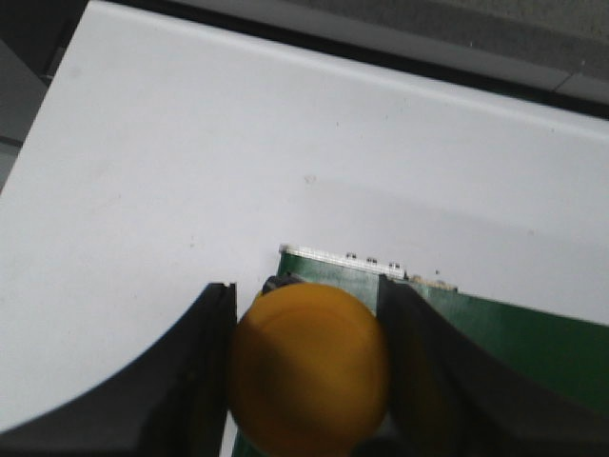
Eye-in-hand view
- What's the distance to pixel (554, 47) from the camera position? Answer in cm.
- approximately 32.8 centimetres
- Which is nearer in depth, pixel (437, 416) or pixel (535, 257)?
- pixel (437, 416)
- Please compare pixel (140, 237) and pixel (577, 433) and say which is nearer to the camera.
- pixel (577, 433)
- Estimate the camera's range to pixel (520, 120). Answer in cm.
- approximately 39.8 centimetres
